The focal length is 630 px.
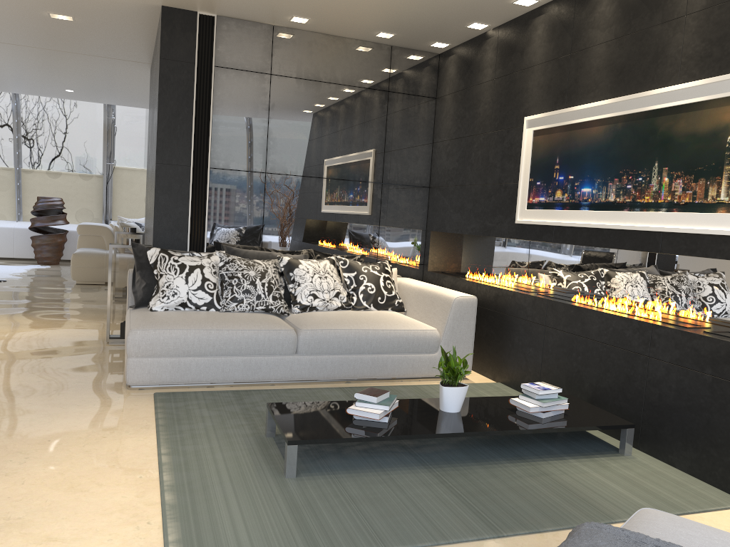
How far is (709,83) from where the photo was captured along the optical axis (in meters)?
3.28

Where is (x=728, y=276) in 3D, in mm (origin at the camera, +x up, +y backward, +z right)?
(-18, -3575, 2058)

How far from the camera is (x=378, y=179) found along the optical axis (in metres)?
6.13

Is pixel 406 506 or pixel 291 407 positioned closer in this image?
pixel 406 506

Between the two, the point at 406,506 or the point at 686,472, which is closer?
the point at 406,506

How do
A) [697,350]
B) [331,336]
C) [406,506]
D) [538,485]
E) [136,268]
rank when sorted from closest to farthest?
[406,506] → [538,485] → [697,350] → [331,336] → [136,268]

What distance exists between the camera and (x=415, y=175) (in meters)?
6.26

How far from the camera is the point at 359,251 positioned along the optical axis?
20.1 ft

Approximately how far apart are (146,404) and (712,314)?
11.3ft

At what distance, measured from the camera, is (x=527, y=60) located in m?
4.82

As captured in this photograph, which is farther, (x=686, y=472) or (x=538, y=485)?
(x=686, y=472)

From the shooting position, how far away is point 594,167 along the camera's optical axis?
4.09 metres

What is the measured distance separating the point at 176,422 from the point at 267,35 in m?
3.59

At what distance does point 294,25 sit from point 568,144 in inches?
108

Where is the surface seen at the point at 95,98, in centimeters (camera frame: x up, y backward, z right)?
(289, -1044, -446)

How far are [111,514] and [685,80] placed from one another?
3541mm

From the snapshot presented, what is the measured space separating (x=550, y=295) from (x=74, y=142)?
34.4ft

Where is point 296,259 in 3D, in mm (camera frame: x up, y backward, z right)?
(117, -5307, -578)

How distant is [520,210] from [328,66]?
2316mm

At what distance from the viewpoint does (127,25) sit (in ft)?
19.5

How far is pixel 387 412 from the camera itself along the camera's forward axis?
333cm

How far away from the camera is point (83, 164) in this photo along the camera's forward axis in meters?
12.3

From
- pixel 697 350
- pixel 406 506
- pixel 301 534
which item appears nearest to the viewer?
pixel 301 534
